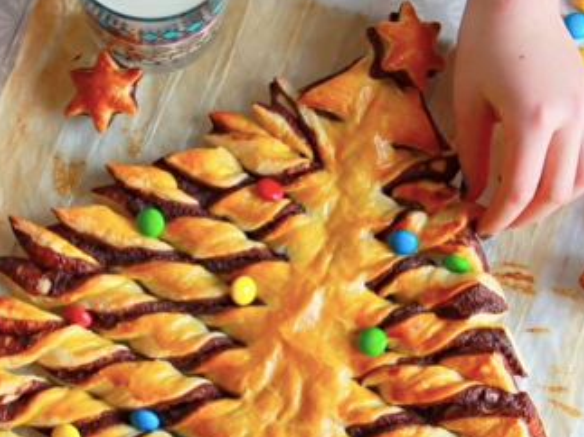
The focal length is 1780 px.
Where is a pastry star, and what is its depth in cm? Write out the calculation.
Location: (409, 47)
Endpoints: (400, 8), (425, 87)
Size in the image = √((425 - 400)² + (87 - 8)²) = 83 px
Real size ≈ 3.9 cm
Distance from the camera = focal length · real size / size in the image = 1780 · 3.9 / 83 = 83.6 cm
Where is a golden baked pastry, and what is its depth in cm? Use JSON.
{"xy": [284, 385], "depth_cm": 81.2}
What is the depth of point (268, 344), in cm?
81.4
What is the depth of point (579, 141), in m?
0.791
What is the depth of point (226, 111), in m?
0.852
